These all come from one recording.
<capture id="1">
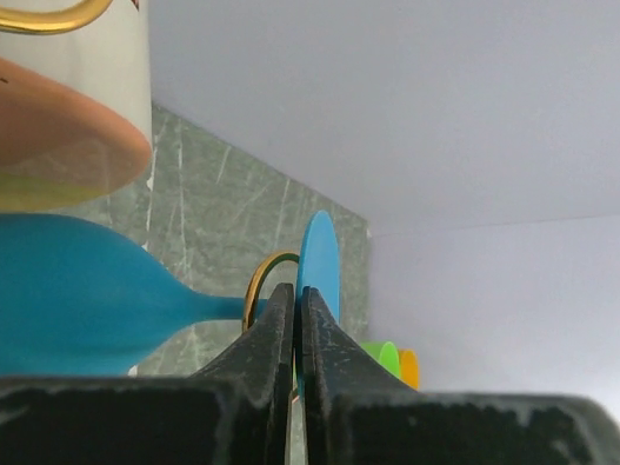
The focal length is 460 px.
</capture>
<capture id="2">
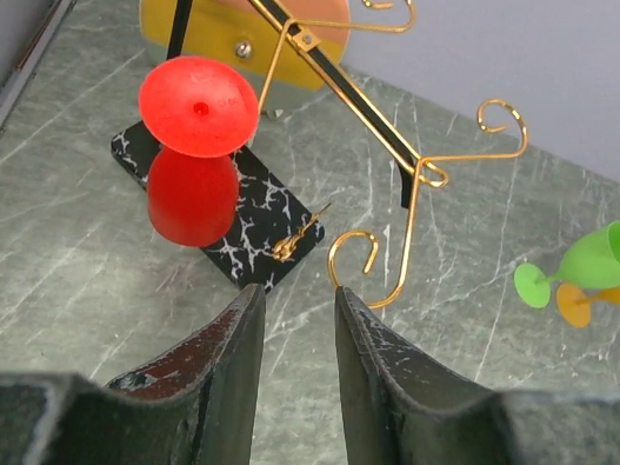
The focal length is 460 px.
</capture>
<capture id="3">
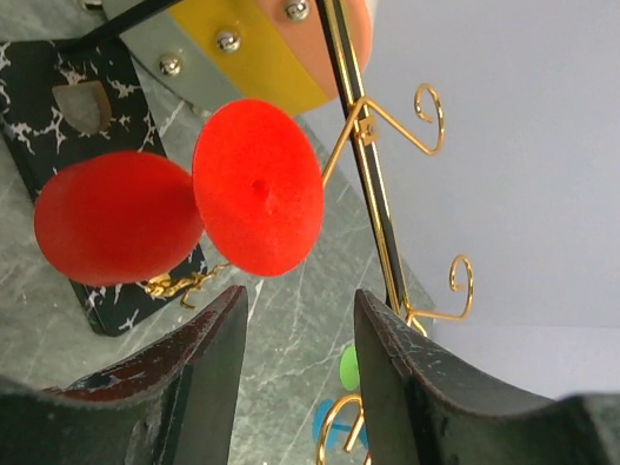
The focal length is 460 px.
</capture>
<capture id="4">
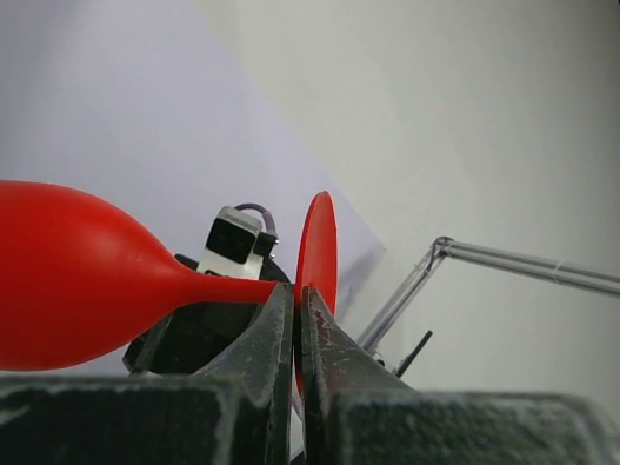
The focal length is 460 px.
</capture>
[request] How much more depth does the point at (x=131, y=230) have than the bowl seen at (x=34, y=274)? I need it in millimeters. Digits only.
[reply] 24
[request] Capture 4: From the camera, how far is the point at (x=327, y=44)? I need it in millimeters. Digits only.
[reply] 1016
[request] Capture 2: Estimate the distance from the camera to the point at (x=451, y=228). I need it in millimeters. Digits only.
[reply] 724
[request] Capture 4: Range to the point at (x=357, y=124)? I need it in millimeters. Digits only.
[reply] 1092
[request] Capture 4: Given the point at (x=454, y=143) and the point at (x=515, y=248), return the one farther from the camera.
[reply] point at (x=515, y=248)
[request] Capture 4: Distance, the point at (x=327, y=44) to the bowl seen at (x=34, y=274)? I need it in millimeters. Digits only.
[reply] 971
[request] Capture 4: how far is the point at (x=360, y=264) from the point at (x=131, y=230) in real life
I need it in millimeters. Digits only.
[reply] 992
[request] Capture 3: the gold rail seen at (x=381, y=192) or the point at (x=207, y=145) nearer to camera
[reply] point at (x=207, y=145)
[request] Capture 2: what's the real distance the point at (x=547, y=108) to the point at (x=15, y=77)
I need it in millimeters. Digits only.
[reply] 819
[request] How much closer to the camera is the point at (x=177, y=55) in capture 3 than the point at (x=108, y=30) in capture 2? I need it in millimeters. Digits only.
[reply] 179
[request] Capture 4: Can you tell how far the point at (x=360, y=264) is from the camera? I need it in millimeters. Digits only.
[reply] 1148
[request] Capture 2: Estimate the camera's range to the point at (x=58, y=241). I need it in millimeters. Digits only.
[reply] 496
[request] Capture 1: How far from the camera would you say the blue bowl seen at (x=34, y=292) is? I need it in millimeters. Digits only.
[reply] 164
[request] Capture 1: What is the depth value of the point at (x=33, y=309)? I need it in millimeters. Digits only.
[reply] 162
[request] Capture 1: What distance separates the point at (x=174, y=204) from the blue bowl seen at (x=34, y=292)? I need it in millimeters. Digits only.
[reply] 364
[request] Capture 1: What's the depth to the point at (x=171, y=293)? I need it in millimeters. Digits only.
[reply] 170
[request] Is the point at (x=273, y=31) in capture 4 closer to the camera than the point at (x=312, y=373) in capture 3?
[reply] No.
